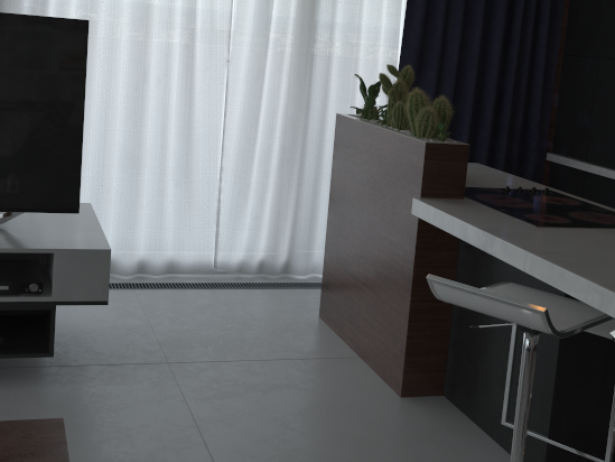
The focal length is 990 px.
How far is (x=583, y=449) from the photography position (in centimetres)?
311

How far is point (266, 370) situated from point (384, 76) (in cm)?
126

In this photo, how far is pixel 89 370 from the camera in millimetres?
3779

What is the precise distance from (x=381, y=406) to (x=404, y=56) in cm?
227

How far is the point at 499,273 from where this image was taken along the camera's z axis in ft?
11.1

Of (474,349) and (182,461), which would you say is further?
(474,349)

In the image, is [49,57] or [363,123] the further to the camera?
[363,123]

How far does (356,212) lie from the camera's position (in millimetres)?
4224

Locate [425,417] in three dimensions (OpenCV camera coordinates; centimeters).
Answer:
(42, 66, 356)

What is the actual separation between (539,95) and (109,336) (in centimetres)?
278

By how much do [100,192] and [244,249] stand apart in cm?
82

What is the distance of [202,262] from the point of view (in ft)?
17.2

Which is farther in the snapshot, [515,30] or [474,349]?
[515,30]

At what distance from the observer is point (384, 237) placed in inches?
154

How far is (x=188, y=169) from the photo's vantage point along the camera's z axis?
5.08 m

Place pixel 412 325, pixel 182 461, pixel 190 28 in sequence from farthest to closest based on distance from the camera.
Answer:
pixel 190 28 → pixel 412 325 → pixel 182 461

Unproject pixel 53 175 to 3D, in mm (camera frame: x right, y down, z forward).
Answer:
(-915, -202, 3621)

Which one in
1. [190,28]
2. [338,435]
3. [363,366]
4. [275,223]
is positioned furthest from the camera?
[275,223]

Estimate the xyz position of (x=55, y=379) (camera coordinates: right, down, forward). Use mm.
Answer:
(-906, 532, 3666)

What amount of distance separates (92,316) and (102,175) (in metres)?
0.85

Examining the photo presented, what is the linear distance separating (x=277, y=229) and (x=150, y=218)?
0.67 metres

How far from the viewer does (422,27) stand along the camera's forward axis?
5.22 m

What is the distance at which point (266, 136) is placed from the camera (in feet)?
17.0
